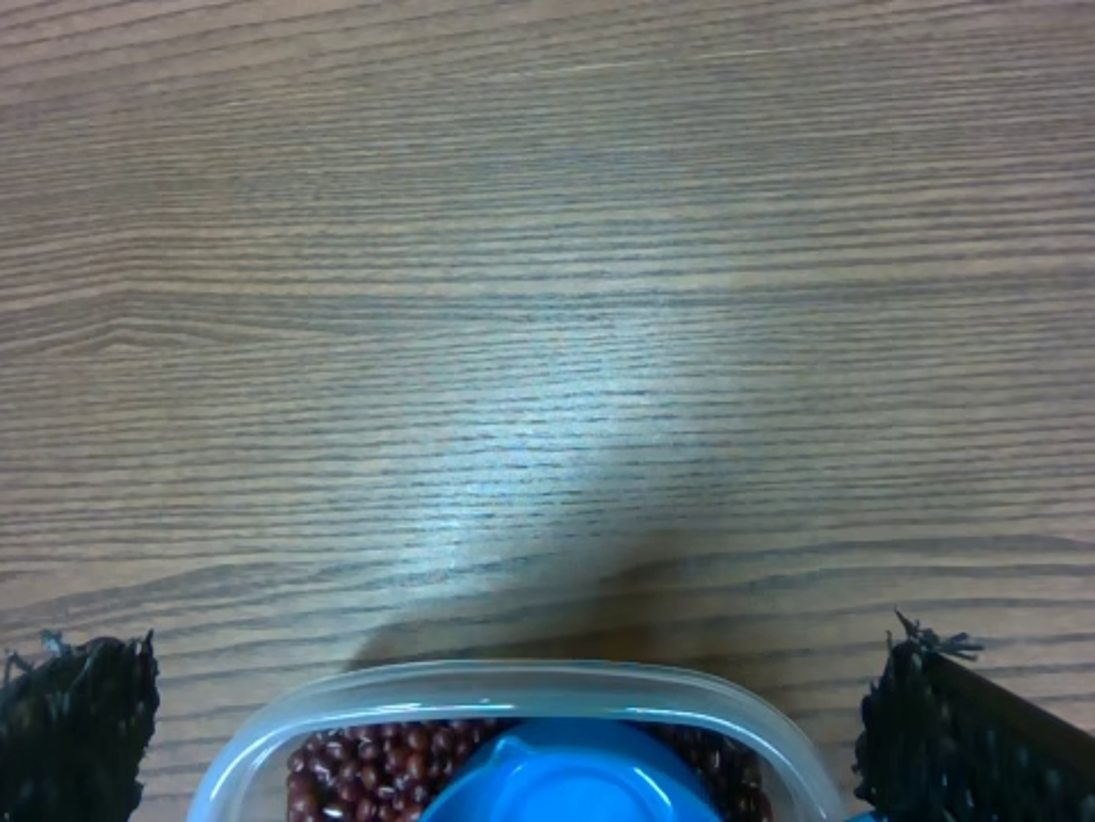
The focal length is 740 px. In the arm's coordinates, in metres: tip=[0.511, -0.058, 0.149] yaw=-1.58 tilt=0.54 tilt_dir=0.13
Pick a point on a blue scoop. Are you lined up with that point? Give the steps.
Blue scoop: pixel (564, 768)
Going straight down, the gripper lands at: (561, 561)
Error right in the picture ≈ 0.003 m
Error up in the picture ≈ -0.039 m
Picture right, in the arm's axes = (cos(yaw), sin(yaw)) = (cos(-1.58), sin(-1.58)) = (-0.009, -1.000)
Picture up, in the arm's axes = (-sin(yaw), cos(yaw)) = (1.000, -0.009)
Move = error right × picture right + error up × picture up = 0.003 × (-0.009, -1.000) + (-0.039) × (1.000, -0.009) = (-0.039, -0.003) m
Goal = tip + move = (0.511, -0.058) + (-0.039, -0.003) = (0.472, -0.061) m
Distance to move = √((-0.039)² + (-0.003)²) = 0.039 m
Lined up (within 0.02 m)? 0.039 ≥ 0.02, so no
